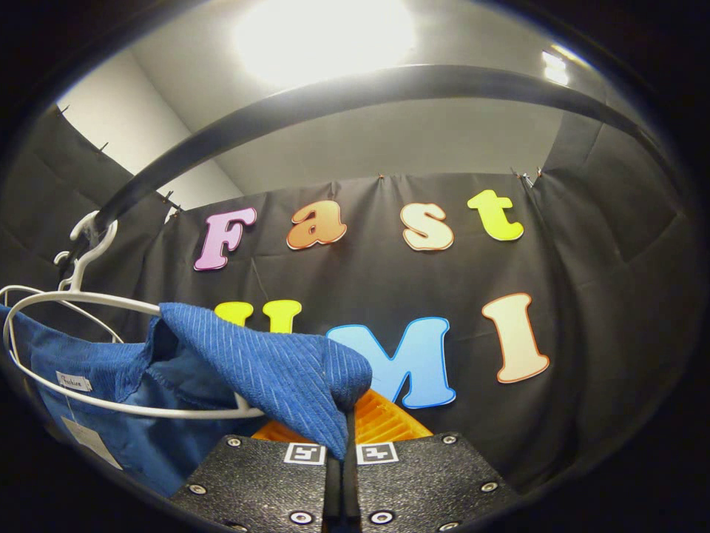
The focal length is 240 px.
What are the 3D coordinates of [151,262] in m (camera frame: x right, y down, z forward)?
(-0.886, -0.028, 0.754)

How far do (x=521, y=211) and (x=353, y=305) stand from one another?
0.766 m

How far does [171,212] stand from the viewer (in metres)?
1.083

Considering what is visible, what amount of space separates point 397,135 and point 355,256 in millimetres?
1955

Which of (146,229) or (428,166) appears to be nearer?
(146,229)

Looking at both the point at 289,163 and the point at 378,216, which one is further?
the point at 289,163

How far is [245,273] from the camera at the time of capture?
2.549 feet

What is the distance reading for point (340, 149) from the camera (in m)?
2.185

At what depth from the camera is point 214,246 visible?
84.1 centimetres

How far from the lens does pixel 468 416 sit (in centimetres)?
44.1

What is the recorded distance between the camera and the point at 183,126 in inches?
58.20

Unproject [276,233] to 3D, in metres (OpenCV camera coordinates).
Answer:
(-0.294, -0.143, 0.854)

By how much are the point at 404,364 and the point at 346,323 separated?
8.21 inches

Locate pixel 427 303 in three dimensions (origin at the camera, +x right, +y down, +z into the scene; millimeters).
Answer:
(206, 117, 643)

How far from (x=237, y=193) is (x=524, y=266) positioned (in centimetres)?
291.6

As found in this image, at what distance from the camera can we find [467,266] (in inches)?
26.89

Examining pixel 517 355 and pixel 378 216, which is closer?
pixel 517 355

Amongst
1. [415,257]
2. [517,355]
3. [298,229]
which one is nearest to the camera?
[517,355]

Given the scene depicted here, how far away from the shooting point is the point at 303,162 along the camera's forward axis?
7.629ft

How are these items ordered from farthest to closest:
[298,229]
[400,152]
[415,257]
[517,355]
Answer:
[400,152]
[298,229]
[415,257]
[517,355]

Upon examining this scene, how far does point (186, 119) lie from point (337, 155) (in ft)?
5.604

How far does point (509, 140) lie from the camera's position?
1827mm

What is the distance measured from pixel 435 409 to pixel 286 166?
8.861 ft
